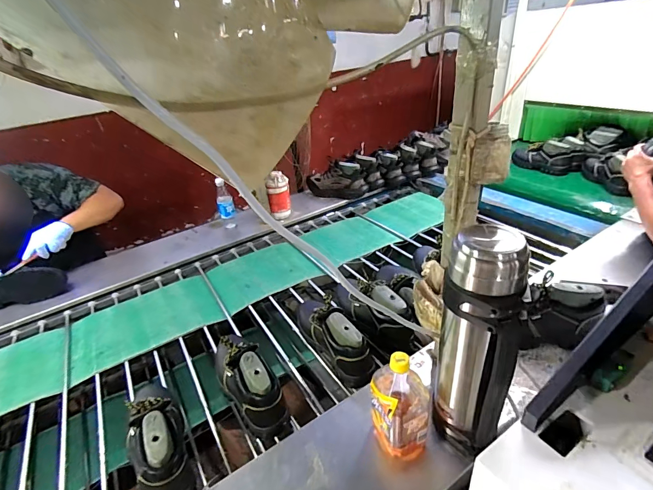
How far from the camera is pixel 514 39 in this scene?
186.1 centimetres

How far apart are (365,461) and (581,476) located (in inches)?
12.79

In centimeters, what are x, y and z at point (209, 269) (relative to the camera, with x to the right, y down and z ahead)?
(-41.2, 8.6, 126.7)

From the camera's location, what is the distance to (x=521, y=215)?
1407mm

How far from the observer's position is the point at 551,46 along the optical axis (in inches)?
69.22

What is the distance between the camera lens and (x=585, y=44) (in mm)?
1665

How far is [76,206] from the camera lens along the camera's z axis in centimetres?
130.2

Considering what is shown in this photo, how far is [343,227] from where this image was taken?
1.49 m

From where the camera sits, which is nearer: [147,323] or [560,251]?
[147,323]

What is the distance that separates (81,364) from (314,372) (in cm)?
69.0

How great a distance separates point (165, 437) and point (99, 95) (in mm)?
563

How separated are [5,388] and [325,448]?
2.472 ft

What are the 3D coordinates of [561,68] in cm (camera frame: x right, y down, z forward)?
(116.2, -87.3, 177.8)

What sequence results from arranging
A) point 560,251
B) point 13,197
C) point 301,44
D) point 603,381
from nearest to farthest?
1. point 301,44
2. point 603,381
3. point 560,251
4. point 13,197

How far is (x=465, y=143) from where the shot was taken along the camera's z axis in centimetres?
54.7

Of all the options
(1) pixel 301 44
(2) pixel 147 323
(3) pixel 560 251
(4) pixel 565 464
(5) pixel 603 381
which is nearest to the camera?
(1) pixel 301 44

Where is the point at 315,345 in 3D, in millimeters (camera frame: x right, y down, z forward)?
(-27, 251, 905)

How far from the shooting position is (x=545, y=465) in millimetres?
472

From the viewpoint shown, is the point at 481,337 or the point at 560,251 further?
the point at 560,251

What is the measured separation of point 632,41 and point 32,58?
2130 mm

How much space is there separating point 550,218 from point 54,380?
5.258 feet

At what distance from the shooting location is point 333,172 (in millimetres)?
1595
